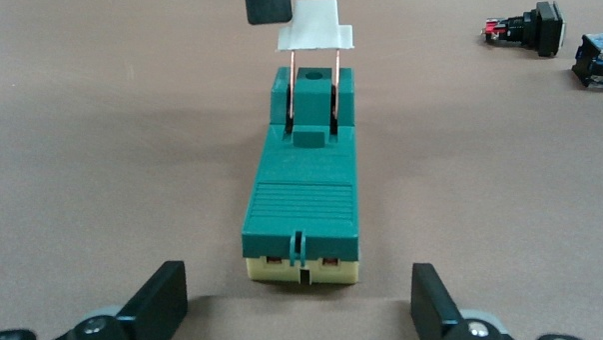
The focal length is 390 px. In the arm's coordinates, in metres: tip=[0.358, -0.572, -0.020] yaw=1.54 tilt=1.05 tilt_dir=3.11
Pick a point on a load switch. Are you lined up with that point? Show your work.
Load switch: pixel (301, 187)
Going straight down, the gripper lands at: (298, 286)
Error right in the image: about 0.002 m
Error up in the image: about 0.019 m
Image right, in the arm's axes = (cos(yaw), sin(yaw)) = (cos(1.54), sin(1.54)) = (0.031, 1.000)
Image up, in the arm's axes = (-sin(yaw), cos(yaw)) = (-1.000, 0.031)
Move = error right * image right + error up * image up = 0.002 * (0.031, 1.000) + 0.019 * (-1.000, 0.031) = (-0.019, 0.003) m
New position = tip + move = (0.358, -0.572) + (-0.019, 0.003) = (0.339, -0.569) m
Distance to move = sqrt((-0.019)^2 + 0.003^2) = 0.019 m
Lined up (within 0.02 m)? 0.019 < 0.02, so yes
